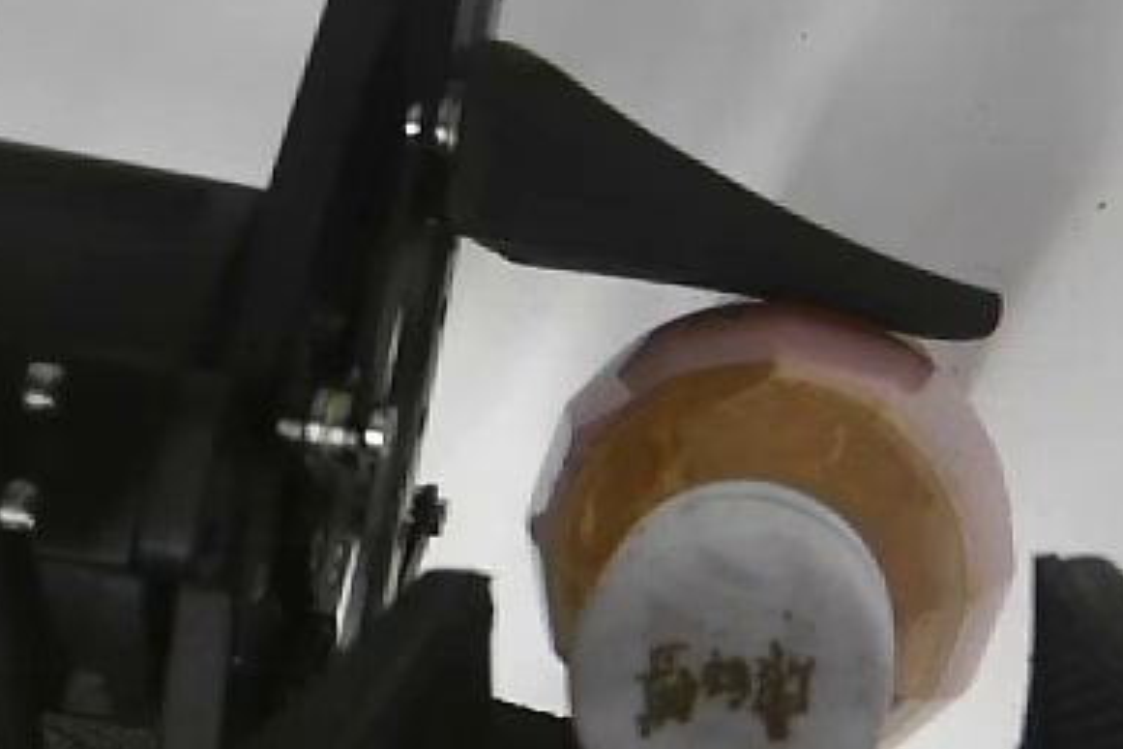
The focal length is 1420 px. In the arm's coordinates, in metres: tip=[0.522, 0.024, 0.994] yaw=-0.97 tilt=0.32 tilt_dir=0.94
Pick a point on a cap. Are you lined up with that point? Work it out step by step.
Cap: pixel (726, 663)
Going straight down, the gripper lands at: (768, 648)
Error right in the picture ≈ -0.004 m
Error up in the picture ≈ -0.002 m
Picture right, in the arm's axes = (cos(yaw), sin(yaw)) = (cos(-0.97), sin(-0.97)) = (0.565, -0.825)
Picture up, in the arm's axes = (-sin(yaw), cos(yaw)) = (0.825, 0.565)
Move = error right × picture right + error up × picture up = -0.004 × (0.565, -0.825) + (-0.002) × (0.825, 0.565) = (-0.004, 0.002) m
Target = tip + move = (0.522, 0.024) + (-0.004, 0.002) = (0.518, 0.026) m
Distance to move = √((-0.004)² + 0.002²) = 0.004 m
Lined up (within 0.02 m)? 0.004 < 0.02, so yes
